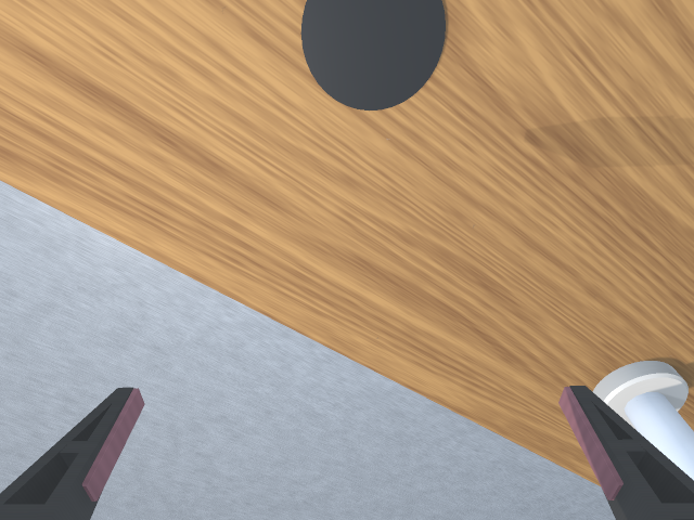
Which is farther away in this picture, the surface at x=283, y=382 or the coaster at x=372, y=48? the surface at x=283, y=382
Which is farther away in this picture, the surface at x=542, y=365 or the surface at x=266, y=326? the surface at x=266, y=326
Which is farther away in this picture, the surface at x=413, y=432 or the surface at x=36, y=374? the surface at x=413, y=432
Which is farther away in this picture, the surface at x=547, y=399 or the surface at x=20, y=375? the surface at x=20, y=375
